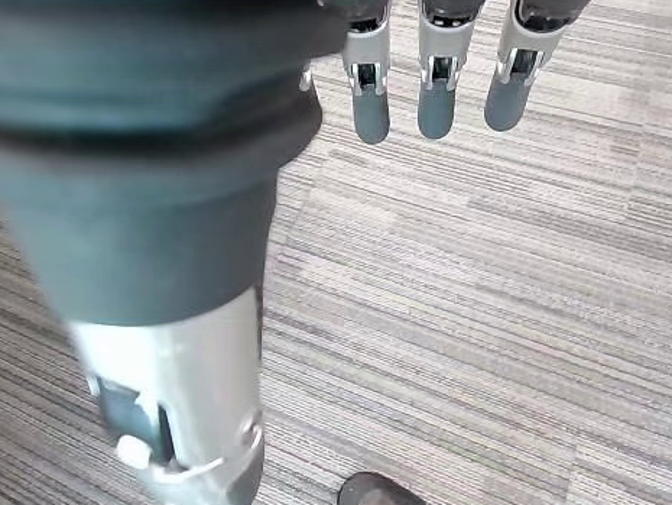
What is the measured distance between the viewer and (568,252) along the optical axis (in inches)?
21.42

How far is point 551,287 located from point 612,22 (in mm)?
435

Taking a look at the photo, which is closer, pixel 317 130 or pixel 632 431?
pixel 317 130

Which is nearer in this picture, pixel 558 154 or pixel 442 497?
pixel 442 497

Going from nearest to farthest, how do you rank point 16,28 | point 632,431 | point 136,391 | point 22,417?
1. point 16,28
2. point 136,391
3. point 632,431
4. point 22,417

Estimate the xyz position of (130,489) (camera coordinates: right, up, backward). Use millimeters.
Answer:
(-229, -265, -512)

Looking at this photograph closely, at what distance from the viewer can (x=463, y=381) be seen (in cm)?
50.2

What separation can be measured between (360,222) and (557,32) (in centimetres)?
46.2

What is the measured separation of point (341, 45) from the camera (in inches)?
2.44

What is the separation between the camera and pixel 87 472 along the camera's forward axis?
0.53 m

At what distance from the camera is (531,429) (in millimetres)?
479

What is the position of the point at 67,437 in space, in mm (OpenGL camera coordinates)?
(-318, -220, -546)

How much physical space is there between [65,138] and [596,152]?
66.9 cm

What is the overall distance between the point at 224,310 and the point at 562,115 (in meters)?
0.68

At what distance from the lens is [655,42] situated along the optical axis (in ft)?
2.14

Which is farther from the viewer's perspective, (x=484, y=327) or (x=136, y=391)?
(x=484, y=327)

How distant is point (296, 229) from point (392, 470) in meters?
0.31

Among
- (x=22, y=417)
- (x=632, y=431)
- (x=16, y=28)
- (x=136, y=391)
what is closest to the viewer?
(x=16, y=28)

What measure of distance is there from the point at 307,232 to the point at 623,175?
0.41m

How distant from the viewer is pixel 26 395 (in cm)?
57.6

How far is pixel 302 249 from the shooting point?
0.58 m

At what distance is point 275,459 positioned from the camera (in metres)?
0.50

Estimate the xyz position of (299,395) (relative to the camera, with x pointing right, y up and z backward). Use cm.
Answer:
(-4.1, -16.3, -51.8)
